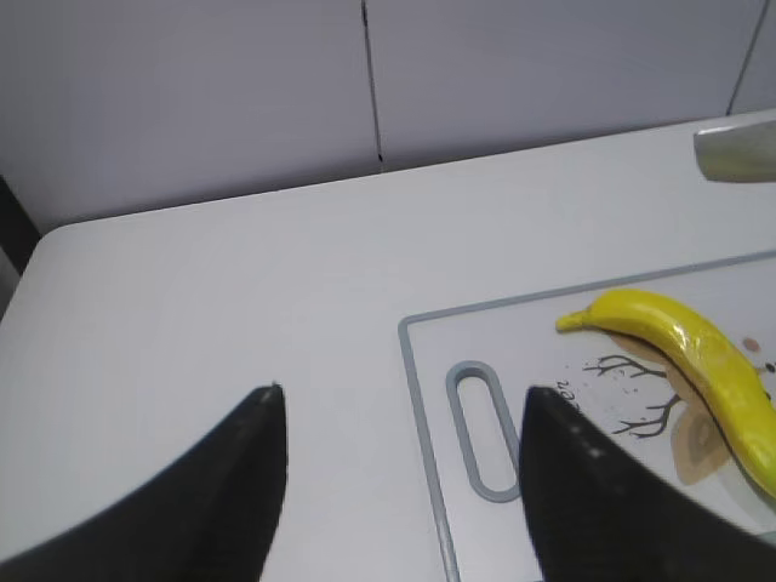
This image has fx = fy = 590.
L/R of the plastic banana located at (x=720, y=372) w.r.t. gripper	right
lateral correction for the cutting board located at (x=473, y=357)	right
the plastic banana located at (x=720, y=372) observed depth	405 millimeters
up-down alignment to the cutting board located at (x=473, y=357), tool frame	down by 158 millimeters
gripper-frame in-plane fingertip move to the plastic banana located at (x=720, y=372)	right by 219 millimeters, down by 132 millimeters
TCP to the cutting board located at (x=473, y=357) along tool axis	323 millimeters
